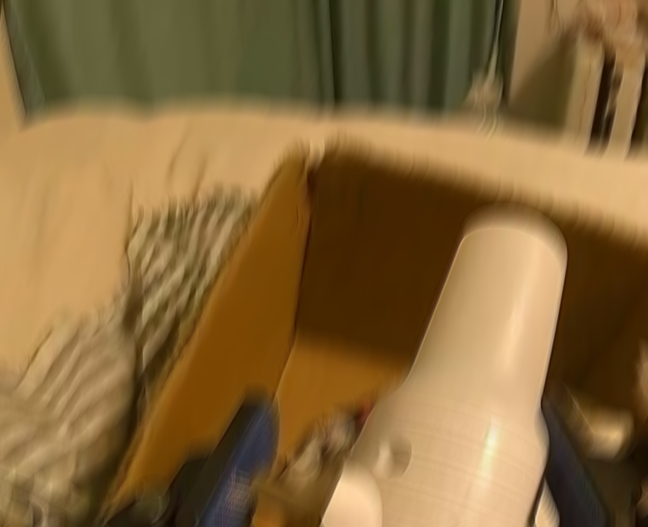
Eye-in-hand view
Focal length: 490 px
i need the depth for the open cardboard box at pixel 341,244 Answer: around 28.2 cm
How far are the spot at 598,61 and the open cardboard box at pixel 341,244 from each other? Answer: around 158.5 cm
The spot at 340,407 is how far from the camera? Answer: around 29.2 cm
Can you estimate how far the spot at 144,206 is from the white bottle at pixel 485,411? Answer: around 45.1 cm
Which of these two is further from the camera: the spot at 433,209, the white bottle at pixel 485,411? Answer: the spot at 433,209
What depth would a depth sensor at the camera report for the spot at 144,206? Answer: around 47.4 cm
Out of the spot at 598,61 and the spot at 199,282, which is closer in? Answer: the spot at 199,282
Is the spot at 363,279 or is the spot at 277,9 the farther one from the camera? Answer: the spot at 277,9
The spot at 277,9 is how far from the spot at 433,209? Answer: around 187.0 cm
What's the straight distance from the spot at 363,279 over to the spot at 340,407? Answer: around 8.0 cm
